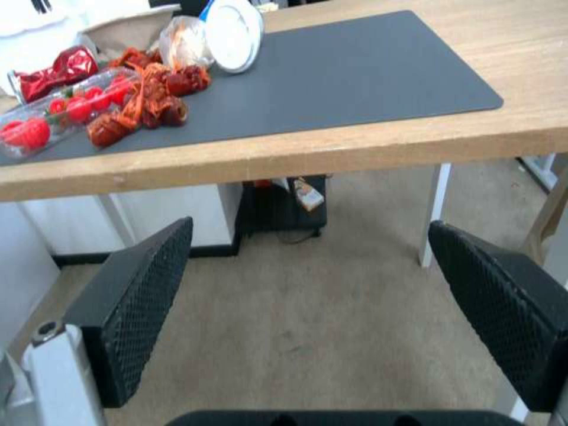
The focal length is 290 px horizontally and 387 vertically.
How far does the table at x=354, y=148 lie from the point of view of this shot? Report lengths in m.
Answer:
0.266
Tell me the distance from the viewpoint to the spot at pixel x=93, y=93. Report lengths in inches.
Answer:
16.4
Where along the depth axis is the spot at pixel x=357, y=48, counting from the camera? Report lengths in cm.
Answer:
45.4
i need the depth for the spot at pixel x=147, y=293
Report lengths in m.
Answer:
0.083
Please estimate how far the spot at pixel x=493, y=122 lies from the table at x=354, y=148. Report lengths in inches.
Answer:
4.8
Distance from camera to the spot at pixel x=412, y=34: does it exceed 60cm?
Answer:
No
